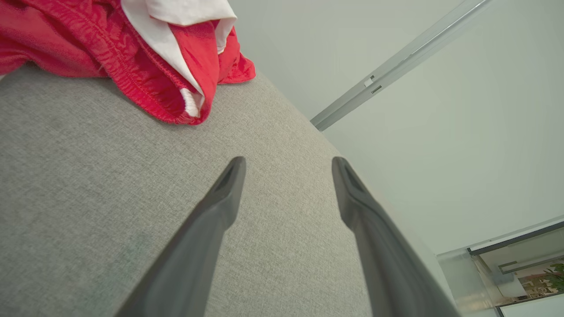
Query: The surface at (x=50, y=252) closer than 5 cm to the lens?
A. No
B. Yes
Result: A
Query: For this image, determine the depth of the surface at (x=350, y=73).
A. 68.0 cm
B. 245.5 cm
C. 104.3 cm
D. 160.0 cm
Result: A
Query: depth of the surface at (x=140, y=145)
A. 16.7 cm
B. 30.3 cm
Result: A
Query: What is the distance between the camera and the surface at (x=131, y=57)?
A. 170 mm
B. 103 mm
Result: A
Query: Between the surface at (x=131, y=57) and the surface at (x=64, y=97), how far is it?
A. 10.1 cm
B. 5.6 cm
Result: B
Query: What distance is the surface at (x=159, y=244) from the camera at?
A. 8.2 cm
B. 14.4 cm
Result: B
